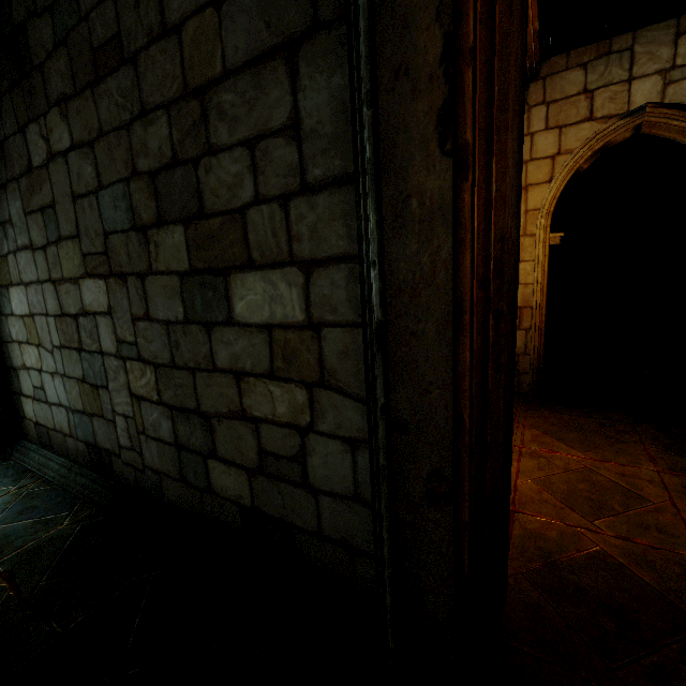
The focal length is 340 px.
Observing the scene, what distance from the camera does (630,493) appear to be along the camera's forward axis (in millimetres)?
3215

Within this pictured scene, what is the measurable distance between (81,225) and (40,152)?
2.94 ft

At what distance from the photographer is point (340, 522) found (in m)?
2.15

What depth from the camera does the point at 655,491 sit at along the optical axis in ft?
10.6

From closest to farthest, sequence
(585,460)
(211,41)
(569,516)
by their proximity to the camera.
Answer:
1. (211,41)
2. (569,516)
3. (585,460)

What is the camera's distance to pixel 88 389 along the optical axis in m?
3.59

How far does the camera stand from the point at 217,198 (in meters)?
2.11

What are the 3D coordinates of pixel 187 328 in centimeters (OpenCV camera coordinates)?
(-115, -11, 252)

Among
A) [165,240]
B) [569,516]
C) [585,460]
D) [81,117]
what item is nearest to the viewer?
[165,240]

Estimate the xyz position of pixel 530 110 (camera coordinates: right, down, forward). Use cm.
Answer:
(265, -329, 486)

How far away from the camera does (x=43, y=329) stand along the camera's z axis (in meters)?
3.87

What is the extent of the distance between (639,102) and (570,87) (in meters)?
0.83

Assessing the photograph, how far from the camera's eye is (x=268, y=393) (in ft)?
7.32

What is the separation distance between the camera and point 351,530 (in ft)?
6.97

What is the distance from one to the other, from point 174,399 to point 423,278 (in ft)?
7.67

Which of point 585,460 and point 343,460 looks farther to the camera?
point 585,460

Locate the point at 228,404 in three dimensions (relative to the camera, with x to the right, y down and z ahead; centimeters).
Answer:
(-82, 44, 246)

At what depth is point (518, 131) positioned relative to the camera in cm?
153

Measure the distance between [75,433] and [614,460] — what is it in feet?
19.9

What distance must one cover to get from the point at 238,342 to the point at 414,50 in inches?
69.1

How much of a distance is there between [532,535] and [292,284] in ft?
9.10

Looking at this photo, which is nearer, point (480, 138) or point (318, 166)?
point (480, 138)
